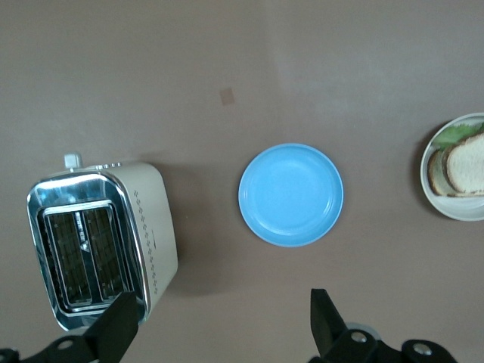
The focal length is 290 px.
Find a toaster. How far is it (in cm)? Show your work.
Position in the image: (101, 226)
Endpoints: (35, 250), (172, 227)
Apparent size = sqrt((172 - 35)^2 + (250 - 227)^2) = 139 px
Actual size ≈ 21.9 cm
Distance from the camera = focal length * actual size / apparent size = 290 * 21.9 / 139 = 45.7 cm
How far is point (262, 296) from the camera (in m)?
0.616
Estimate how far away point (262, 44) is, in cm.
54.7
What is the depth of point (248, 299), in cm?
61.9
